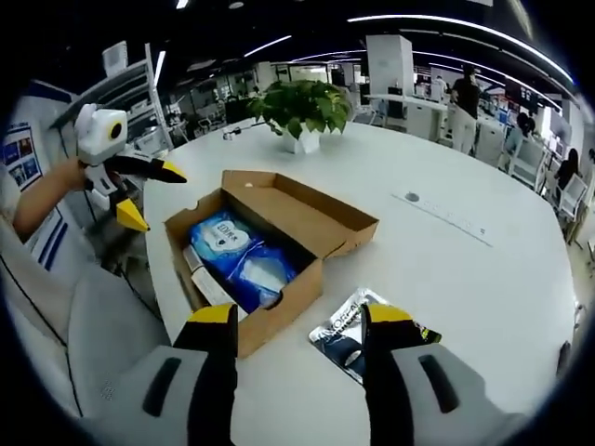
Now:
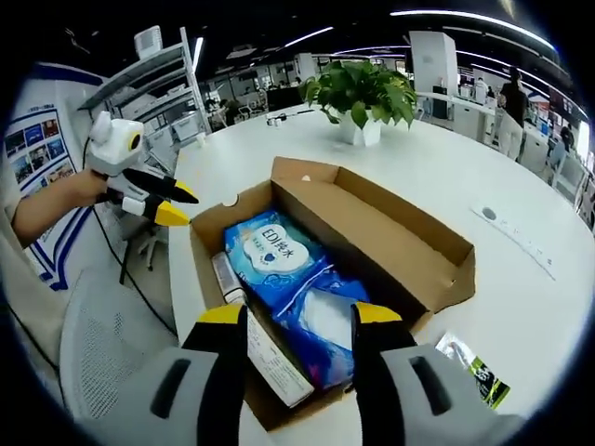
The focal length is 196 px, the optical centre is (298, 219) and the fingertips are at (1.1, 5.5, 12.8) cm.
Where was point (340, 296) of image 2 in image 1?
[266, 259]
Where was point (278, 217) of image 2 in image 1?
[228, 215]
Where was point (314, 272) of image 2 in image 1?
[250, 247]
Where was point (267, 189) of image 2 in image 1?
[219, 195]
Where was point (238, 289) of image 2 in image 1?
[202, 266]
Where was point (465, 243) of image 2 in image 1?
[370, 219]
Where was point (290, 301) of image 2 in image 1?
[235, 267]
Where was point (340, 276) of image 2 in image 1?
[268, 247]
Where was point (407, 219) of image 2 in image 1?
[326, 207]
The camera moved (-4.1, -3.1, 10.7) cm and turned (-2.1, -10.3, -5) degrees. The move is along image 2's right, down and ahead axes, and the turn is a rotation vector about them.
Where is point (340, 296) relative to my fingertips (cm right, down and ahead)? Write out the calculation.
In image 1: (266, 259)
Lens distortion: too large to triangulate
Depth ≈ 18.3 cm
Right of the camera ≈ 4.2 cm
Down from the camera ≈ 7.8 cm
From the fingertips = (right, down, depth) − fingertips = (4.2, 7.8, 18.3) − (1.1, 5.5, 12.8) = (3.1, 2.3, 5.5) cm
Would closing now pinch that exact spot? no
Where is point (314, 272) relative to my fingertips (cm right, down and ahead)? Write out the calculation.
In image 1: (250, 247)
Lens distortion: small
Without the rotation = (250, 247) rotated by (2.1, 10.3, 5) degrees = (284, 236)
Disparity in y = 236 − 272 = -36 px
Pixels from centre = 236 − 219 = 17 px
Depth = (focal length × move down − pixels from centre × move ahead) ÷ disparity = (196 × (-3.1) − 17 × 10.7) ÷ (-36) = (-607.6 − 181.9) ÷ (-36) = -789.5 ÷ (-36) = 21.9 cm
Right of the camera ≈ 1.8 cm
Down from the camera ≈ 6.1 cm
From the fingertips = (right, down, depth) − fingertips = (1.8, 6.1, 21.9) − (1.1, 5.5, 12.8) = (0.7, 0.6, 9.1) cm
Would closing now pinch that exact spot? no
